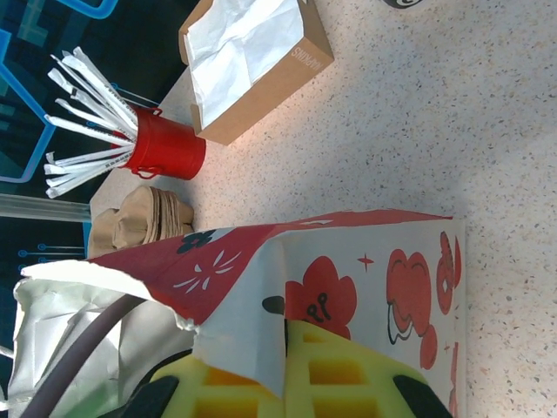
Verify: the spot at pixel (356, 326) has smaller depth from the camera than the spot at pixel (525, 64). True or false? True.
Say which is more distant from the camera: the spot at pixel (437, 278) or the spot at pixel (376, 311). The spot at pixel (437, 278).
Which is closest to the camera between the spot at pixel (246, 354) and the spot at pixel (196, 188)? The spot at pixel (246, 354).
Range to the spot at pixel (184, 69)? About 65.8 cm.
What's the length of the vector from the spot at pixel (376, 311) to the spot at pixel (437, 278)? About 8.4 cm.
